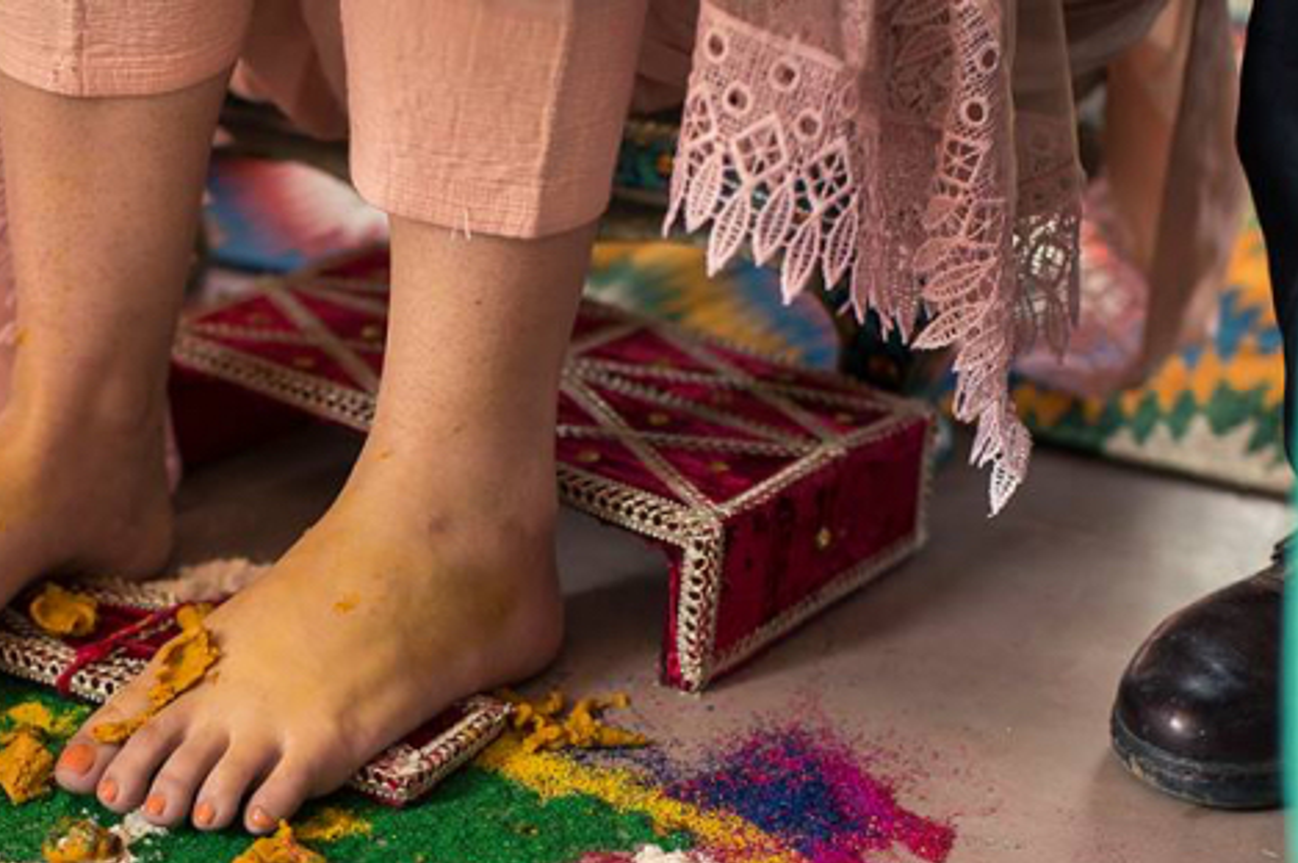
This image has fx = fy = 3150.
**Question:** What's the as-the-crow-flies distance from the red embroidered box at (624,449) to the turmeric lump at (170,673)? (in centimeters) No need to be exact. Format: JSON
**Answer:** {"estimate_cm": 22}

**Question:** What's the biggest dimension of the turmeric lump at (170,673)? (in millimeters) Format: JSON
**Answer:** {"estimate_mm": 60}

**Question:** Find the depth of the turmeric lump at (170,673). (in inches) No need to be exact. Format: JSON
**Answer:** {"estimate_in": 46}

